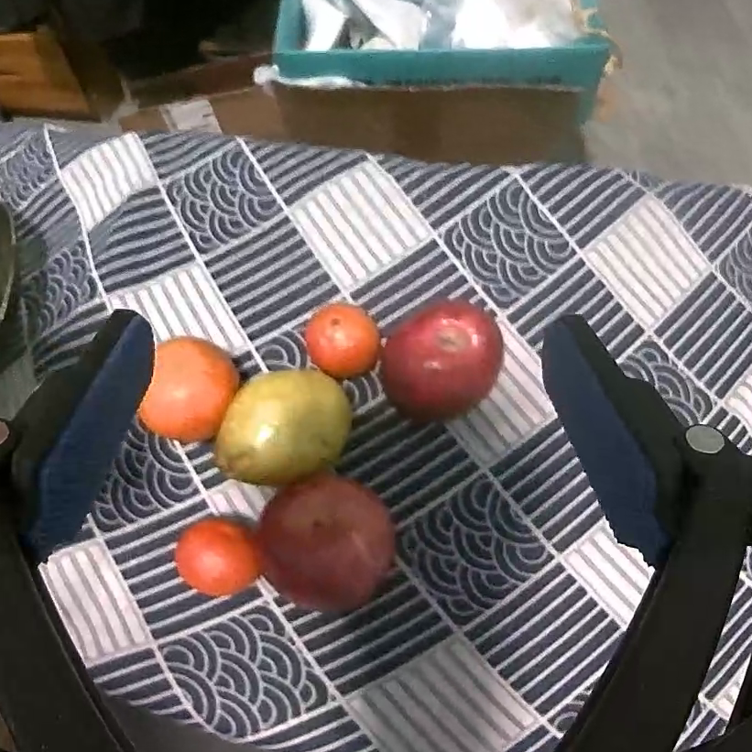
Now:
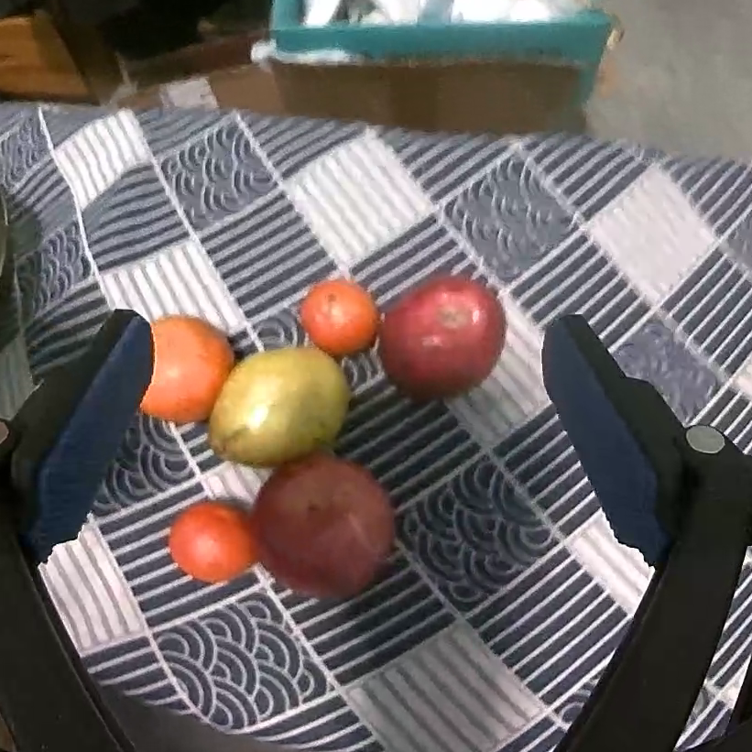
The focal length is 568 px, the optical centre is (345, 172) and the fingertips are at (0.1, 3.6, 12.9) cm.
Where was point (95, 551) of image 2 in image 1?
[101, 565]
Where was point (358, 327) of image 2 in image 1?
[360, 350]
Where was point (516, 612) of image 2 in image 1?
[511, 625]
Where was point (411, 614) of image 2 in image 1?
[410, 627]
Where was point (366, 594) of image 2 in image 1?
[368, 607]
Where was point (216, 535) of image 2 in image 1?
[221, 550]
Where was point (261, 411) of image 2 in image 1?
[266, 431]
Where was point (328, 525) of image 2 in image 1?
[332, 541]
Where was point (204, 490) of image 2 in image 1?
[209, 507]
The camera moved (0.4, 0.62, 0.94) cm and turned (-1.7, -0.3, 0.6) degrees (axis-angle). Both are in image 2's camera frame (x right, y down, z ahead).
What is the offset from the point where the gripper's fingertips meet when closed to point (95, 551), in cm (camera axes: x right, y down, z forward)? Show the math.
In image 1: (101, 565)
Lens distortion: large, but it mostly cancels out here
Corrected for the turn = (101, 565) rotated by (1.7, 0.3, -0.6) degrees = (113, 542)
Parallax in x = 113 - 95 = 18 px
Pixels from centre = 113 - 345 = -232 px
Depth = (focal length · move right - pixels from centre · move ahead) / parallax = (568 · 0.4 - (-232) · 0.94) / 18 = (227.2 - (-218.08)) / 18 = 445.28 / 18 = 24.7 cm
Right of the camera ≈ -14.3 cm
Down from the camera ≈ 21.7 cm
Offset = (right, down, depth) - fingertips = (-14.3, 21.7, 24.7) - (0.1, 3.6, 12.9) = (-14.4, 18.1, 11.8) cm
Between the fingers? no
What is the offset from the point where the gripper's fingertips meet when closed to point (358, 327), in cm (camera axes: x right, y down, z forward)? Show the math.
In image 1: (360, 350)
Lens distortion: small
Corrected for the turn = (360, 350) rotated by (1.7, 0.3, -0.6) degrees = (365, 332)
Parallax in x = 365 - 358 = 7 px, too small to triangulate
Estimated depth ≈ 30.7 cm
Right of the camera ≈ 0.7 cm
Down from the camera ≈ 8.6 cm
Offset = (right, down, depth) - fingertips = (0.7, 8.6, 30.7) - (0.1, 3.6, 12.9) = (0.6, 5.0, 17.8) cm
Between the fingers? no
